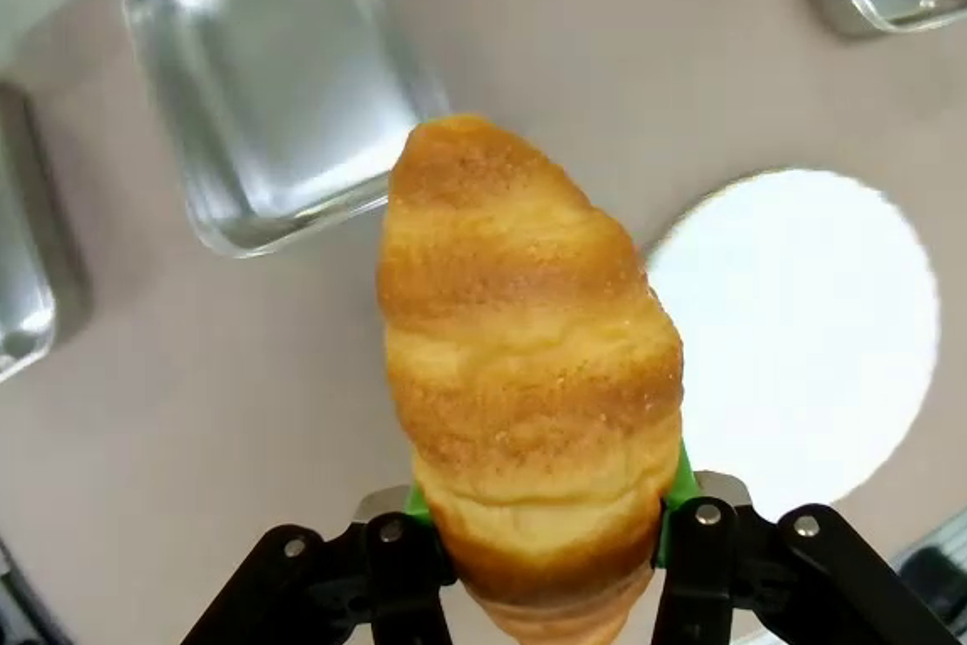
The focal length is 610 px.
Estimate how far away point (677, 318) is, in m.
0.330
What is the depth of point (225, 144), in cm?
30.5
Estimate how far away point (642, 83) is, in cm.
32.2
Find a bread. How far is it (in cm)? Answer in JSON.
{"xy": [534, 348], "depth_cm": 10.0}
